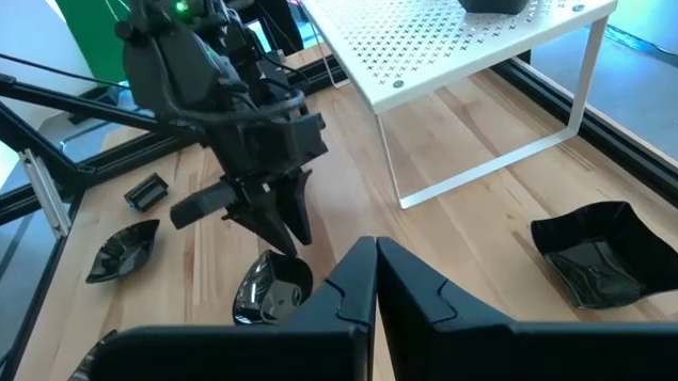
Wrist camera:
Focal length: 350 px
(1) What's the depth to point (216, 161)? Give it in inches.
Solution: 22.8
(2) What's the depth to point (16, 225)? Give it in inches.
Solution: 24.6
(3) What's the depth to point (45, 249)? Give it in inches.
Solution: 21.8
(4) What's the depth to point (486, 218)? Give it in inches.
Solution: 14.4
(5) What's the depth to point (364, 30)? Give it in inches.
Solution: 15.2
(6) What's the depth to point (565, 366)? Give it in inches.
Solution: 1.4
